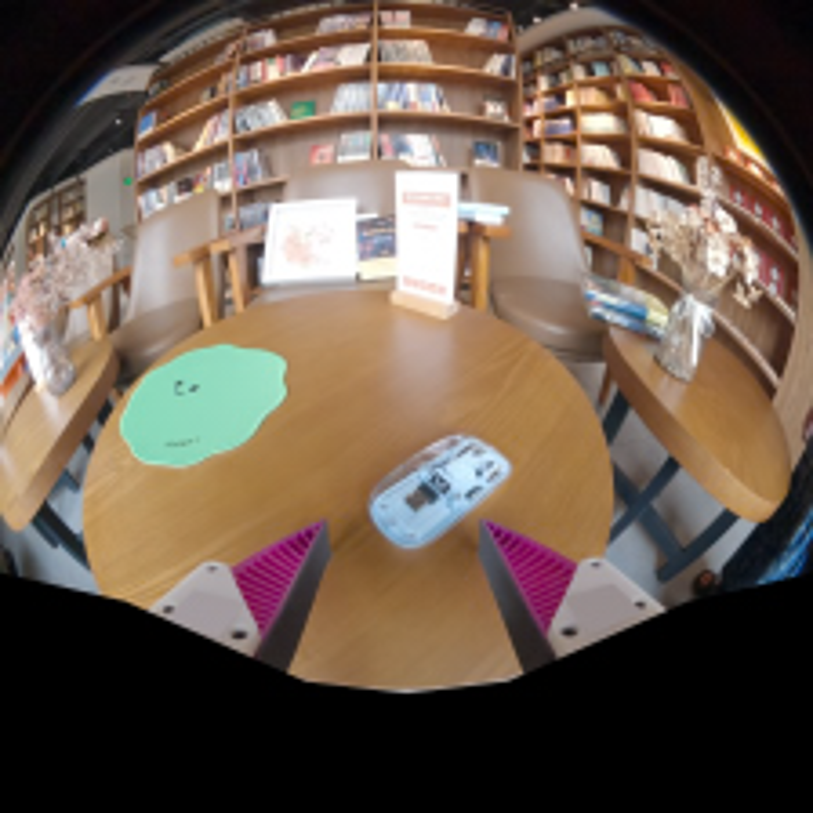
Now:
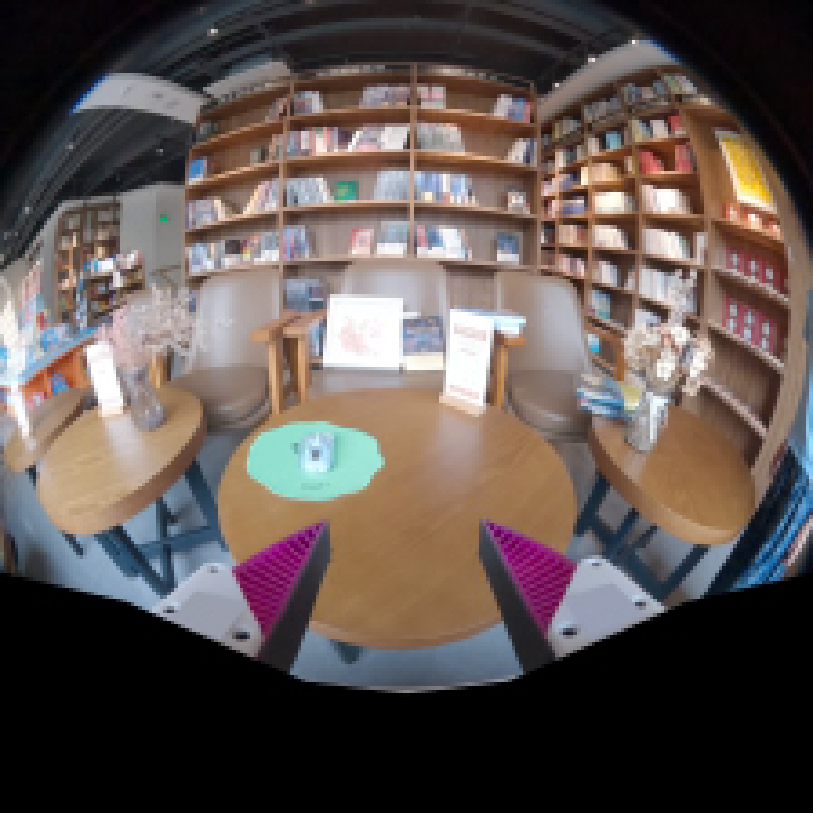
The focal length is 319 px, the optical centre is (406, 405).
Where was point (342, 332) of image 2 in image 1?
[286, 243]
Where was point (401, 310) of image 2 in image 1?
[354, 211]
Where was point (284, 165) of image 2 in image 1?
[234, 96]
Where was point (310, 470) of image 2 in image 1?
[183, 419]
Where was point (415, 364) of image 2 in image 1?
[374, 270]
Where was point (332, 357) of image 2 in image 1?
[274, 273]
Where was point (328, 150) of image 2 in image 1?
[281, 75]
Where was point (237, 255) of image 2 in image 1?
[189, 193]
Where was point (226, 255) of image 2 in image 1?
[178, 195]
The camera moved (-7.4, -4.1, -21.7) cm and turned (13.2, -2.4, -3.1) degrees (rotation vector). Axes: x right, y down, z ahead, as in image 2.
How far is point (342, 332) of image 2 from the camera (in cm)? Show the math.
In image 1: (286, 243)
Lens distortion: too large to triangulate
Depth ≈ 119.1 cm
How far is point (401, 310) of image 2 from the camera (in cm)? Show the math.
In image 1: (354, 211)
Lens distortion: too large to triangulate
Depth ≈ 120.3 cm
